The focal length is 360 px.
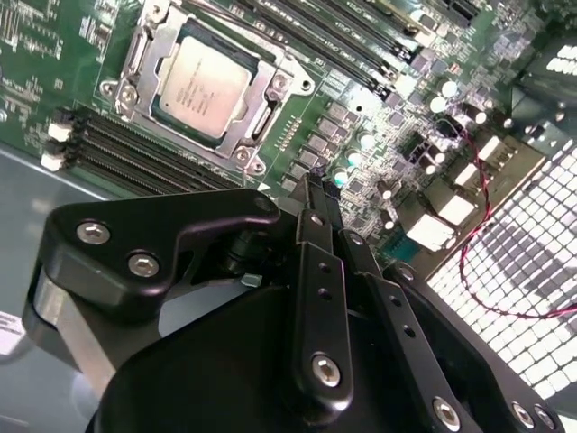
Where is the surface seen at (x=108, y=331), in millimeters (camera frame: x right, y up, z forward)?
(-34, -22, 67)

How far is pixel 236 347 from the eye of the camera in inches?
2.76

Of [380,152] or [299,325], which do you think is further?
[380,152]

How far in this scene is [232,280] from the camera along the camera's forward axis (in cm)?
11.2

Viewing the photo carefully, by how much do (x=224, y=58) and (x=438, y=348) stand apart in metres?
0.160

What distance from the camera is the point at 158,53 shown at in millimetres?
180

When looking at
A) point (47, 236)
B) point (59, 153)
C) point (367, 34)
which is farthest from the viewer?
point (59, 153)

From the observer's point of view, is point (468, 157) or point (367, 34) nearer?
point (367, 34)

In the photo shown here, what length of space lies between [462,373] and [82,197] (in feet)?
0.711

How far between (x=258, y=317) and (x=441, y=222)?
0.154 m

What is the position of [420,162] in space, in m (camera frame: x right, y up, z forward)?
(0.078, 0.030, 0.209)

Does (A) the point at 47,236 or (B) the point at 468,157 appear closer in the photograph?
(A) the point at 47,236

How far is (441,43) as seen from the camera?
0.181m

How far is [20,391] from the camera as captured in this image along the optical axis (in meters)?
0.126

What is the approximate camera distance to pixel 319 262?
0.095 meters

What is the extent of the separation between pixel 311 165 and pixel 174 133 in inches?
3.19

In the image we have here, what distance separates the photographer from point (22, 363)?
0.133m

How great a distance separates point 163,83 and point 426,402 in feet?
0.604

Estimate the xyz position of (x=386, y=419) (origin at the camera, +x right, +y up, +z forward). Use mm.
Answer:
(19, -39, 68)

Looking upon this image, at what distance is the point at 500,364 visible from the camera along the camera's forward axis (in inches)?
3.57

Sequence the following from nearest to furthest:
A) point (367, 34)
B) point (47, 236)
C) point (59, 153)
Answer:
point (47, 236) < point (367, 34) < point (59, 153)

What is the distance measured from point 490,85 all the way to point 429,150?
0.045 metres

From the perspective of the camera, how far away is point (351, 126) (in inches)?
8.02
